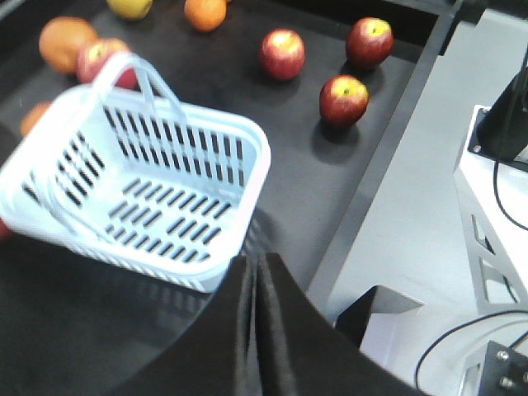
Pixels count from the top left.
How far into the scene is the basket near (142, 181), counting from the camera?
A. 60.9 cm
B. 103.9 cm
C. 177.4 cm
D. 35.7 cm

A

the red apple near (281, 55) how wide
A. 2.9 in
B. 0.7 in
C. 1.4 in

A

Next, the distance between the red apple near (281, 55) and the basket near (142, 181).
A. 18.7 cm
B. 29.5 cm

B

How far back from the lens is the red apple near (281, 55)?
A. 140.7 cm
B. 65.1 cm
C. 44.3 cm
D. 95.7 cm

B

